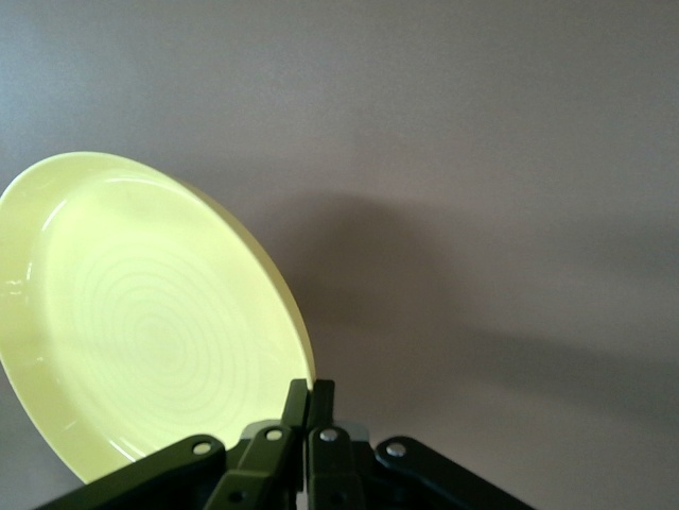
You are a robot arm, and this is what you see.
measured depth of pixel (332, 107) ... 27 centimeters
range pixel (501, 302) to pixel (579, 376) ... 7 centimeters
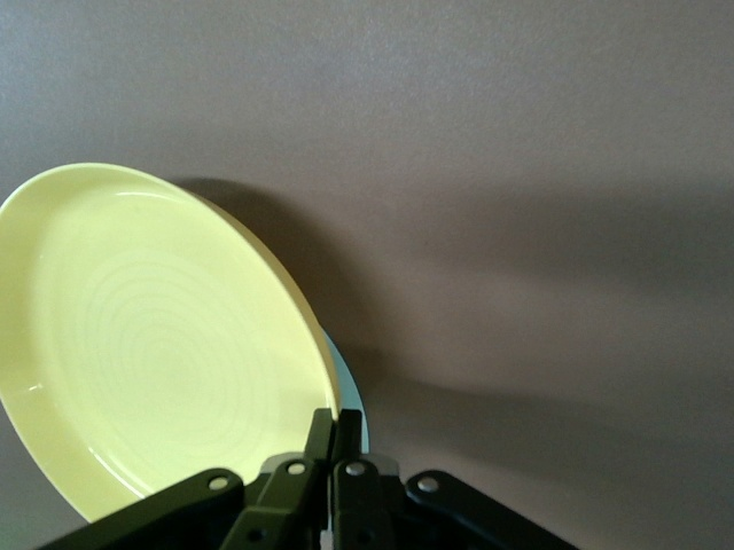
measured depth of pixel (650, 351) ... 15 centimeters
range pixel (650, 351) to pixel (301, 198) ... 14 centimeters
